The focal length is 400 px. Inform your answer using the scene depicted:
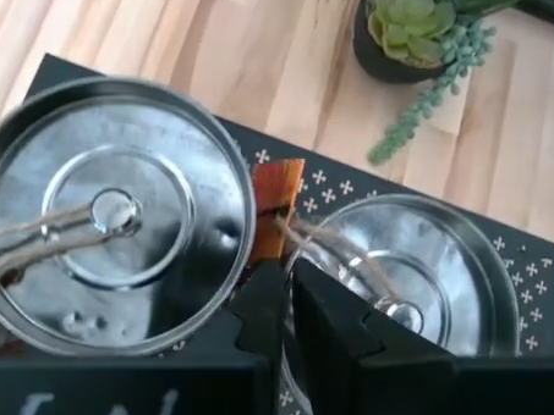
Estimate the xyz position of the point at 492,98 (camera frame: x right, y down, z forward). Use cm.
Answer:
(22.3, -11.4, 42.3)

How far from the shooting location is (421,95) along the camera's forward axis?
38.1 cm

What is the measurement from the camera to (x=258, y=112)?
1.176 ft

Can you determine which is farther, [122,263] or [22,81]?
[22,81]

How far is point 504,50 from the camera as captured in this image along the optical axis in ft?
1.43

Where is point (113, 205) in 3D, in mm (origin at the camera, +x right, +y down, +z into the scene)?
(-44, 0, 103)

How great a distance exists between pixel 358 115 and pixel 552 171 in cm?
22.0

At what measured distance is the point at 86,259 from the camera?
10.1cm

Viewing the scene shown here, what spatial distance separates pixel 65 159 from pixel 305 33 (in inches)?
12.96

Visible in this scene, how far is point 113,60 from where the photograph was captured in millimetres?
333

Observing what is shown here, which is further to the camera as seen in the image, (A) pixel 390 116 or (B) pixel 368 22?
(A) pixel 390 116

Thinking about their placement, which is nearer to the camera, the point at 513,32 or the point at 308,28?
the point at 308,28

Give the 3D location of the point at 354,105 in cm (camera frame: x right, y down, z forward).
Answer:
(7.3, -9.7, 38.2)

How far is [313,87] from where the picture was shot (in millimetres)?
376

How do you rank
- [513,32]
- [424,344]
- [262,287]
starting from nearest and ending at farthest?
[424,344]
[262,287]
[513,32]

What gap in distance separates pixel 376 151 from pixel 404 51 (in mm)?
91

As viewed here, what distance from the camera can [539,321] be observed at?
0.761 feet

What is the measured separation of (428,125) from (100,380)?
0.41 meters

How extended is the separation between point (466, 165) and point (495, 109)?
0.07m

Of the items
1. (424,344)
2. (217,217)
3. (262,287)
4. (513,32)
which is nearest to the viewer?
(424,344)

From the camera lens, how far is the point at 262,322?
0.225 feet

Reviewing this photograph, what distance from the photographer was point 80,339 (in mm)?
98

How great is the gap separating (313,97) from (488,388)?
0.36 m
